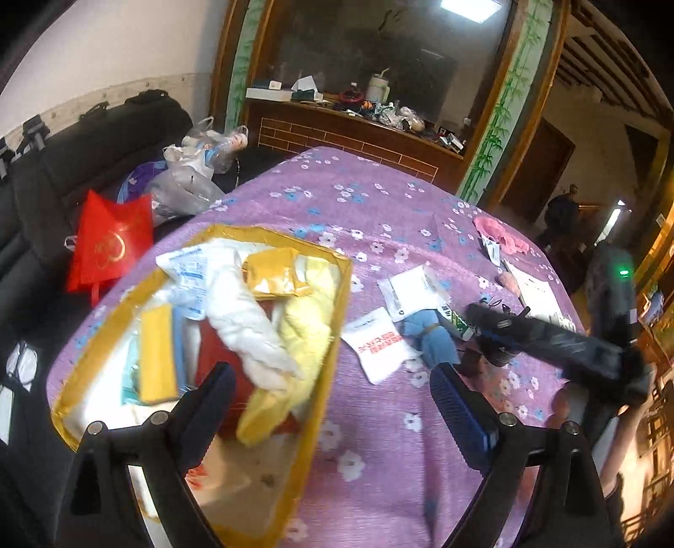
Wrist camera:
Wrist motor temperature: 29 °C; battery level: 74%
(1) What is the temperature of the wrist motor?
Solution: The wrist motor temperature is 29 °C.
(2) What's the distance from my viewpoint to the yellow cloth at pixel [295, 346]? Measure in centimeters.
Solution: 20.1 cm
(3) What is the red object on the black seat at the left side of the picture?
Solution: It is a red bag.
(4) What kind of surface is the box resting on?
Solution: A table with a purple floral tablecloth
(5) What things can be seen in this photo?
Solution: Box, cloths, sponge, packets, bags, sofa, table
(6) Checking: how far is the white cloth at pixel [249, 325] from my camera right now? Measure in centimeters.
Solution: 17.7 cm
